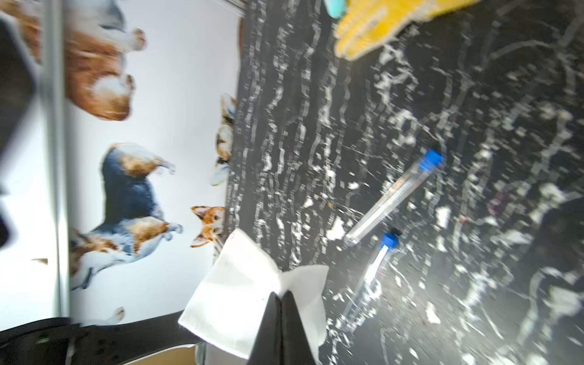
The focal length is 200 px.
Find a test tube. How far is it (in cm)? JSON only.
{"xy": [420, 170], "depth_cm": 23.5}
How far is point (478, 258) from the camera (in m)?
0.195
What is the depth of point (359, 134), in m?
0.299
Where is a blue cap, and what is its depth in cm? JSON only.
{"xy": [432, 157], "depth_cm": 21.5}
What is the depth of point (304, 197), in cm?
39.1
